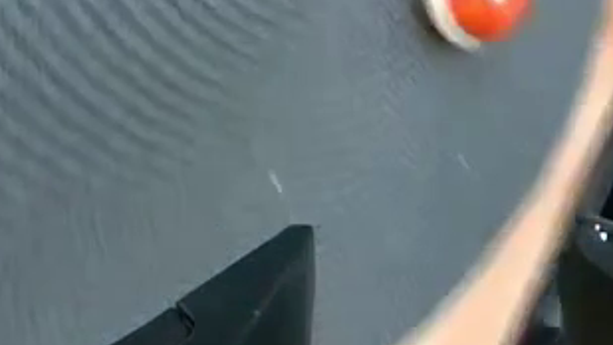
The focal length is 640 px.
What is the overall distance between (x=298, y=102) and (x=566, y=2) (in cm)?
16.4

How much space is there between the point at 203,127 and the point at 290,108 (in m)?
0.030

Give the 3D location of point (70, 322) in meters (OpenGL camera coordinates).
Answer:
(-0.057, -0.037, -0.168)

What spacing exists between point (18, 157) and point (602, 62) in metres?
0.287

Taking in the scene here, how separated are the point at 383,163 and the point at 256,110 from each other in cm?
5.9

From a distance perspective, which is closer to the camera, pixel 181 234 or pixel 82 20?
pixel 82 20

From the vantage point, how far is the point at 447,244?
0.862 ft

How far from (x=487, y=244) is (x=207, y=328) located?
0.231 m

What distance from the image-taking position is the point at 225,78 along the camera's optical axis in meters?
0.181

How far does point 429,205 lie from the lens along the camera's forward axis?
0.819 feet

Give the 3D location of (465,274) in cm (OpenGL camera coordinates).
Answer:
(6.9, -4.4, -27.4)

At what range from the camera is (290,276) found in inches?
3.40

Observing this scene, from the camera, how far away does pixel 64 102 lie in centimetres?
15.6

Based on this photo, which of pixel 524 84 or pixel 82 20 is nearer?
pixel 82 20

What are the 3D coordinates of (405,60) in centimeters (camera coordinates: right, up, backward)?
(3.6, 4.0, -22.6)

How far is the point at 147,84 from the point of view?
168 mm

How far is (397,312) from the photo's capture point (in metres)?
0.249

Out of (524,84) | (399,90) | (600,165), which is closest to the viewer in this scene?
(399,90)

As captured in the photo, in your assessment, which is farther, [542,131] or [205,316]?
[542,131]

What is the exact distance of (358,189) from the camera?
0.223 meters

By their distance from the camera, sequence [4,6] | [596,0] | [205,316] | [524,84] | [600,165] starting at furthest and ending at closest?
1. [600,165]
2. [596,0]
3. [524,84]
4. [4,6]
5. [205,316]

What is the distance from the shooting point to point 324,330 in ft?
0.739
